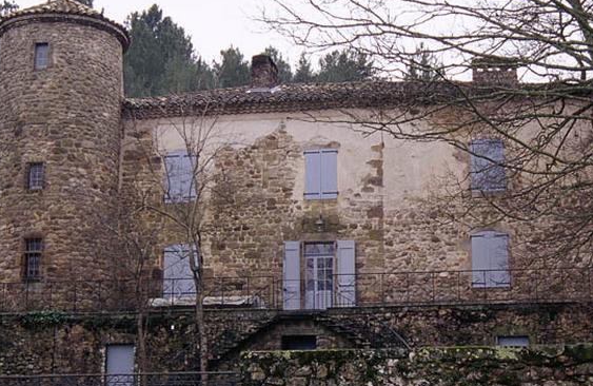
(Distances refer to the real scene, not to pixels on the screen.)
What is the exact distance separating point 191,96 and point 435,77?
1520cm

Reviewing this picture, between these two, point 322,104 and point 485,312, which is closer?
point 485,312

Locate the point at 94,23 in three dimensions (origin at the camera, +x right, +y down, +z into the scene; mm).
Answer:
(-5775, -4828, 23915)

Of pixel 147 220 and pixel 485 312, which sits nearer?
pixel 485 312

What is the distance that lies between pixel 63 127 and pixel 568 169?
16.6 m

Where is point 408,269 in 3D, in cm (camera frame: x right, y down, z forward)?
(310, 212, 2282)

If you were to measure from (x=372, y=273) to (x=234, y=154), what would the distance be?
5366 millimetres

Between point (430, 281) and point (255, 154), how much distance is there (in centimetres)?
625

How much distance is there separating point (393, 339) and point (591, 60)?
1104 cm

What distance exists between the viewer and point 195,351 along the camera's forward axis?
20373mm

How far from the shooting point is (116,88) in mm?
24692

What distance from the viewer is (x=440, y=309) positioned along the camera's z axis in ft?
65.6

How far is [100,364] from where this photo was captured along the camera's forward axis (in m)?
20.8

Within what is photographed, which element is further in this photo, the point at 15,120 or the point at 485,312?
the point at 15,120

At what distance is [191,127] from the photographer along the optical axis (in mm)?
24351

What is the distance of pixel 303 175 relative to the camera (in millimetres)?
23927

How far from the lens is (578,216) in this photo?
1100 centimetres

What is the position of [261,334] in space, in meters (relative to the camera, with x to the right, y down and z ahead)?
(-0.87, 3.53, 20.57)

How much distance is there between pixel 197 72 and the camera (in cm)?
4045

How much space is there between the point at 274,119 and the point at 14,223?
7.83 metres

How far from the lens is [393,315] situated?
20.3m
